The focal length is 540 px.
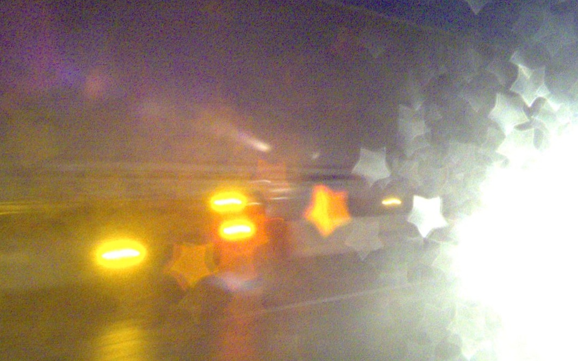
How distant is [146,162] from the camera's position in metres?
6.43

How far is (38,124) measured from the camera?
596 centimetres

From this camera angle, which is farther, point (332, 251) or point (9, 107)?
point (332, 251)

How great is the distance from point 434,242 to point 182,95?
4.91 m

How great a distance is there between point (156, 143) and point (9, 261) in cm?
184

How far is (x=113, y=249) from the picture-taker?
20.7 ft

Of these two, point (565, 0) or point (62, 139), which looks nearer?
point (565, 0)

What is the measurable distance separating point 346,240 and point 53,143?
4072 mm

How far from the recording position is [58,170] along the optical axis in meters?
5.96

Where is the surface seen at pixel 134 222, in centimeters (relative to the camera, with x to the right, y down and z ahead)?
(-171, 46, 642)

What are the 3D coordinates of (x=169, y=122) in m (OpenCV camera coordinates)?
(-1.37, -0.66, 6.57)

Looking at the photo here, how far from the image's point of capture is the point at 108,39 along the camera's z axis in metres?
6.20

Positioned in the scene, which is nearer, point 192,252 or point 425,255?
point 192,252

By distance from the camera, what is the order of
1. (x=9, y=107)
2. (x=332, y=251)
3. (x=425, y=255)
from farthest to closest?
1. (x=425, y=255)
2. (x=332, y=251)
3. (x=9, y=107)

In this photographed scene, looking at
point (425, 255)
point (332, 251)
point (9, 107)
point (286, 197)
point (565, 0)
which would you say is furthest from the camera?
point (425, 255)

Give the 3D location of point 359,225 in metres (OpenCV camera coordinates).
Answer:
(1.09, 0.66, 8.22)

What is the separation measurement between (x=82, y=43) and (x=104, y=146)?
108cm

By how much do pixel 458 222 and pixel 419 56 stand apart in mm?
2944

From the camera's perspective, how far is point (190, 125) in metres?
6.72

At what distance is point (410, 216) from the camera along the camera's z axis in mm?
8814

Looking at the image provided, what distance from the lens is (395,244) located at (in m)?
8.62

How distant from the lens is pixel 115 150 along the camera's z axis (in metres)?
6.23

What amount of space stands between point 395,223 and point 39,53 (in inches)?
212
